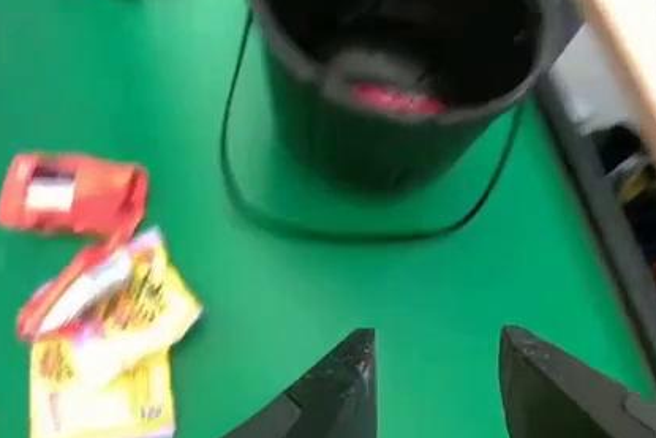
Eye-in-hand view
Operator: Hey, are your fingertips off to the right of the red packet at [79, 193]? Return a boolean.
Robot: true
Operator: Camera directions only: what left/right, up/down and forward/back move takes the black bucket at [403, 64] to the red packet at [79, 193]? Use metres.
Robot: left 0.207, down 0.117, back 0.091
